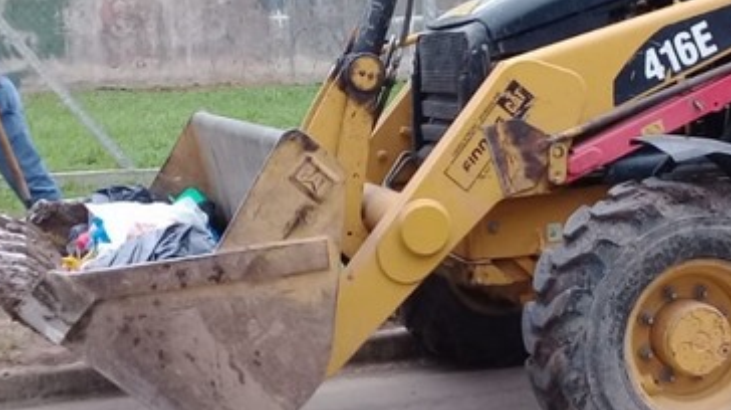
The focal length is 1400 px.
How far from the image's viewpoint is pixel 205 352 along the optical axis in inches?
166

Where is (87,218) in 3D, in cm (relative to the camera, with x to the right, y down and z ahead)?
(-113, 5, 580)

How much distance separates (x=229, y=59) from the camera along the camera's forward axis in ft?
57.8

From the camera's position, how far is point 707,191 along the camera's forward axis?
14.9 ft

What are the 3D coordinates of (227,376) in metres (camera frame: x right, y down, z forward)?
(-0.40, 0.51, 4.23)

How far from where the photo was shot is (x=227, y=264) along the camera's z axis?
4.25 meters

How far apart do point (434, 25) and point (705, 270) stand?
1492 millimetres

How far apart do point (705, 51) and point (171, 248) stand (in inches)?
78.0

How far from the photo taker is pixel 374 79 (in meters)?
5.10

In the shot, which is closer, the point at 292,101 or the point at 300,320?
the point at 300,320

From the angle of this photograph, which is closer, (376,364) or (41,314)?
(41,314)

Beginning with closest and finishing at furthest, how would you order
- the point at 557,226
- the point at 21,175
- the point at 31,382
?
the point at 557,226 < the point at 31,382 < the point at 21,175

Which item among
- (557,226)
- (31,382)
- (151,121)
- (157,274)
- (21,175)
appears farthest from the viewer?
(151,121)

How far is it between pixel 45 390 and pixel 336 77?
2030mm

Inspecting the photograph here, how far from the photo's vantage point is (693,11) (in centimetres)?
489

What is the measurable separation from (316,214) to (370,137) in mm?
830

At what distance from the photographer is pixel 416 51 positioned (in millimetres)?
5442

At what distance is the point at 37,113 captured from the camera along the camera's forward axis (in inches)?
537

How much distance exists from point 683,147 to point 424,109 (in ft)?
3.86

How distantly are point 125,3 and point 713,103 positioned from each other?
13.1m

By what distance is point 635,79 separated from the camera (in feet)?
15.9

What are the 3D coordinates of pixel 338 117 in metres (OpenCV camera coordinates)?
(-0.10, -0.32, 5.12)

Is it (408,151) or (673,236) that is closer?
(673,236)
